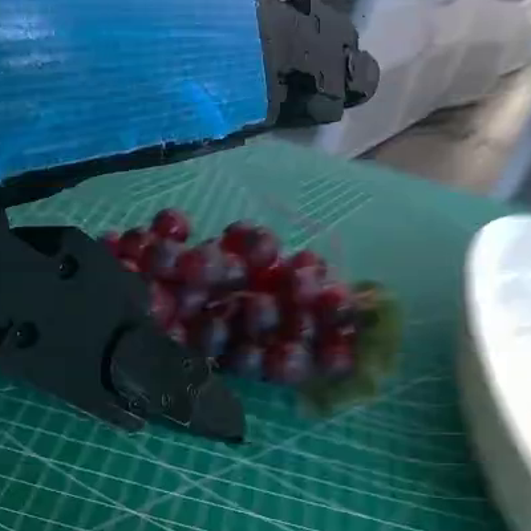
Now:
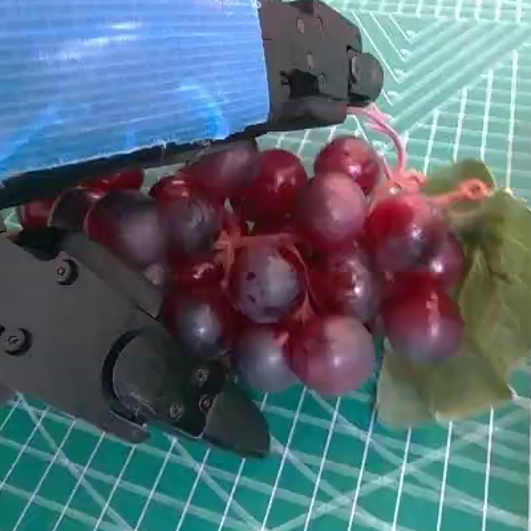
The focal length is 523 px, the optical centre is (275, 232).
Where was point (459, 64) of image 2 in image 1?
[332, 205]
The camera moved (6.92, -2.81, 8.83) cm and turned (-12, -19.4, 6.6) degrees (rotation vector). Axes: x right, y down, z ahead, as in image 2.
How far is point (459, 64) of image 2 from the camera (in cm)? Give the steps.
Same point in image 1: (332, 205)
Lens distortion: small
With the camera's turn undone = (332, 205) rotated by (12, 19.4, -6.6) degrees = (521, 64)
Parallax in x = 521 − 459 = 62 px
Pixels from centre = 521 − 275 = 246 px
Depth = (focal length × move right − pixels from centre × move ahead) ÷ parallax = (523 × 6.92 − 246 × 8.83) ÷ 62 = (3619.16 − 2172.18) ÷ 62 = 1446.98 ÷ 62 = 23.3 cm
